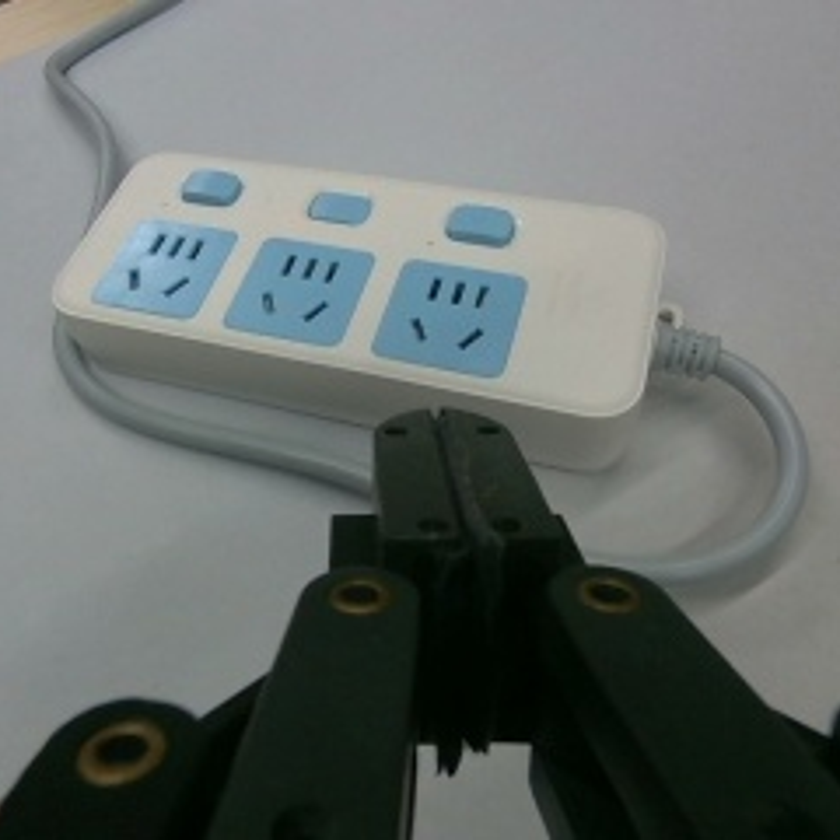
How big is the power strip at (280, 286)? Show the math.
Actual size: about 16.5 cm
Edge pixels: (75, 252), (648, 348)
Size in pixels = sqrt((648 - 75)^2 + (348 - 252)^2) = 581 px
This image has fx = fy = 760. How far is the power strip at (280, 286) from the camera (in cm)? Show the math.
Depth = focal length * actual size / size in pixels = 760 * 16.5 / 581 = 21.6 cm
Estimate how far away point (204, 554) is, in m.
0.20
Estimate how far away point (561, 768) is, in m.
0.07
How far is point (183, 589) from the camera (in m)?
0.20
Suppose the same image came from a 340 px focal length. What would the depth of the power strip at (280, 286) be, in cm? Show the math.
Depth = focal length * actual size / size in pixels = 340 * 16.5 / 581 = 9.7 cm
